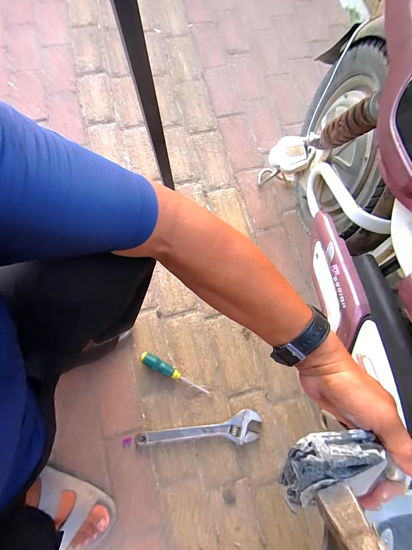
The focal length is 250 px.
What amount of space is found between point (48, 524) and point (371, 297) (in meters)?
0.67

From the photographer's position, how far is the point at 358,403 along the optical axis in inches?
9.33

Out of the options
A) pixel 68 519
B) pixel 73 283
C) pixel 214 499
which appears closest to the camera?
pixel 73 283

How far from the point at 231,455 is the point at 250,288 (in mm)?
518

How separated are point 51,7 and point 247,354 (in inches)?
52.17

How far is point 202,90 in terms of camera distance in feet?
2.66

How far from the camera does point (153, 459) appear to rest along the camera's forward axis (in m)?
0.57

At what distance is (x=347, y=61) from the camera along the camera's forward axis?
0.46 m

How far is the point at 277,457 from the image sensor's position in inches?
22.93

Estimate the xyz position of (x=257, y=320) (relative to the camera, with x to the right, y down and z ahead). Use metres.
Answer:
(0.058, 0.051, 0.274)

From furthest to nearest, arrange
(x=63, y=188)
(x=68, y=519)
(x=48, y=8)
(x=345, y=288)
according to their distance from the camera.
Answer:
(x=48, y=8) → (x=68, y=519) → (x=345, y=288) → (x=63, y=188)

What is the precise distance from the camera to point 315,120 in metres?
0.58

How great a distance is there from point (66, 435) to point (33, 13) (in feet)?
4.43

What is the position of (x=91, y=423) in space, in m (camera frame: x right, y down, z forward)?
(-0.273, 0.351, 0.582)

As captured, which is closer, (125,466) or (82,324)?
(82,324)

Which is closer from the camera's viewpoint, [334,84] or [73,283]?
[73,283]

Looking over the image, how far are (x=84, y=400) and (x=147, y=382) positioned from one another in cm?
15.8

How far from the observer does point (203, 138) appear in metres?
0.77

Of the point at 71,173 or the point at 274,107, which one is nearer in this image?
the point at 71,173

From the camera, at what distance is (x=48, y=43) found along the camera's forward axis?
0.85m

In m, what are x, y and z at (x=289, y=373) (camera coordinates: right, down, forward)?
(0.211, 0.251, 0.625)

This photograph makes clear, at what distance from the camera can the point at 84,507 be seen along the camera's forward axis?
49.6cm

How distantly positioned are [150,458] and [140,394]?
0.453 ft
